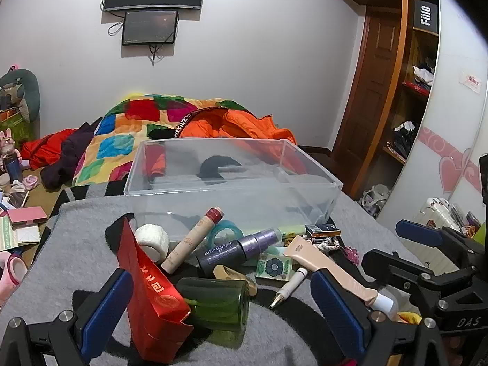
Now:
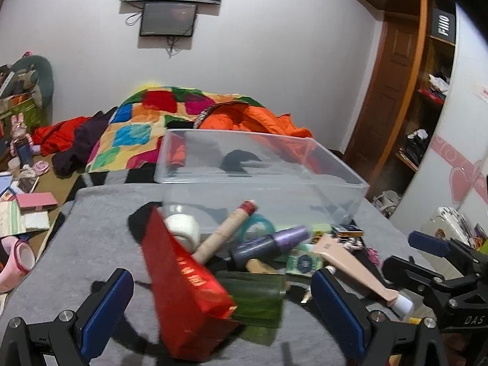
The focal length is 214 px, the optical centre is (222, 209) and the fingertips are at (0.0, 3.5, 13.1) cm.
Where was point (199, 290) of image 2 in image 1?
[157, 297]
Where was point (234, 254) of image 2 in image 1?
[201, 260]
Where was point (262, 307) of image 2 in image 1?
[226, 311]
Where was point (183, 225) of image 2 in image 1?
[151, 235]
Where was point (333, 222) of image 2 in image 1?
[308, 223]
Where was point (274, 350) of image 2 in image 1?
[241, 353]
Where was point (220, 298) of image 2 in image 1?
[177, 304]
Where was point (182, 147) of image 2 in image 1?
[162, 157]
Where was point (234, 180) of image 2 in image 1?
[206, 188]
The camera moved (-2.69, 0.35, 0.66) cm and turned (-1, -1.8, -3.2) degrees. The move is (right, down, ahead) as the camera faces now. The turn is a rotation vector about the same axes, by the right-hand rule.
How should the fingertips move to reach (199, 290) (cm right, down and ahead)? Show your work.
In image 1: (157, 297)
Lens distortion: too large to triangulate
Estimated depth ≈ 12.3 cm
Right of the camera ≈ -1.4 cm
Down from the camera ≈ 4.9 cm
From the fingertips = (right, down, depth) - fingertips = (-1.4, 4.9, 12.3) - (0.0, 3.5, 13.1) = (-1.4, 1.4, -0.8) cm
If I closed now, would that point be between the fingertips? maybe
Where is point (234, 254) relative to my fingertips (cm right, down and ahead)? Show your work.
In image 1: (201, 260)
Lens distortion: small
With the camera's turn undone = (201, 260) rotated by (1, 1.8, 3.2) degrees = (205, 255)
Shift in x = 205 - 234 = -29 px
Pixels from centre = 205 - 222 = -17 px
Depth = (focal length · move right - pixels from centre · move ahead) / shift = (214 · (-2.69) - (-17) · 0.66) / (-29) = (-575.66 - (-11.22)) / (-29) = -564.44 / (-29) = 19.5 cm
Right of the camera = (x - centre x) · depth / focal length = (234 - 222) · 19.5 / 214 = 1.1 cm
Down from the camera = (y - centre y) · depth / focal length = (254 - 209) · 19.5 / 214 = 4.1 cm
From the fingertips = (right, down, depth) - fingertips = (1.1, 4.1, 19.5) - (0.0, 3.5, 13.1) = (1.1, 0.6, 6.4) cm
If I closed now, would that point be between the fingertips? no
